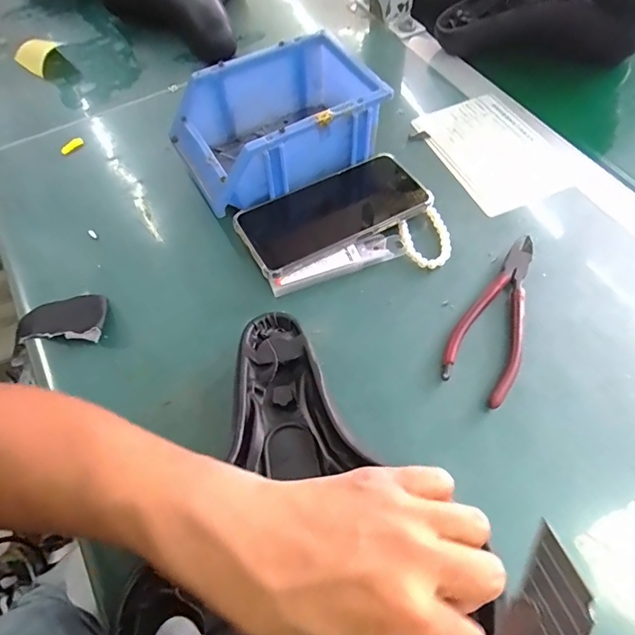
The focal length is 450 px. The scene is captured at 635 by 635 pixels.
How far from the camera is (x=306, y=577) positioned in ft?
0.54

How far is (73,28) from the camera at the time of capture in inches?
24.67

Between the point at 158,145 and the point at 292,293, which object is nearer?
the point at 292,293

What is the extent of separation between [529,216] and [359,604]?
366 mm

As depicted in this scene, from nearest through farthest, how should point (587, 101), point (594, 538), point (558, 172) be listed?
1. point (594, 538)
2. point (558, 172)
3. point (587, 101)

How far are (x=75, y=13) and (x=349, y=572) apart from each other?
816 millimetres

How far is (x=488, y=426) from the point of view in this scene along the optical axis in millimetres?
317

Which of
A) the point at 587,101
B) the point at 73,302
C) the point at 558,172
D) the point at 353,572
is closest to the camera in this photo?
the point at 353,572

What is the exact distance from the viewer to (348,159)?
1.405ft

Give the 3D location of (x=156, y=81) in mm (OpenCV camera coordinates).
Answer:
(-194, -285, 539)

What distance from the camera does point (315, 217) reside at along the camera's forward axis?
0.46 metres

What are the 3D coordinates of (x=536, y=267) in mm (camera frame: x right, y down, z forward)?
(184, -42, 375)

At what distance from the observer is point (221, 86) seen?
0.42 meters

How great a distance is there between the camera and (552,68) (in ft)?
1.86

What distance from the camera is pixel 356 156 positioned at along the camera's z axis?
0.42 metres

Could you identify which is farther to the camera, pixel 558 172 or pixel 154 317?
pixel 558 172

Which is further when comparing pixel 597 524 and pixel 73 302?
pixel 73 302

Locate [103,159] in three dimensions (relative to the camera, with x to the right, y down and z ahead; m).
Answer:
(-0.224, -0.165, 0.467)

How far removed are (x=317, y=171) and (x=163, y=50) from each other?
31.5 centimetres

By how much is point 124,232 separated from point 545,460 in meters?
0.40

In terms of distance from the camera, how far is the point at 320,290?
373 millimetres

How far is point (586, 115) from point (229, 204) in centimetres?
51.3

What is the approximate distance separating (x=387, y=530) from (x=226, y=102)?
0.41m
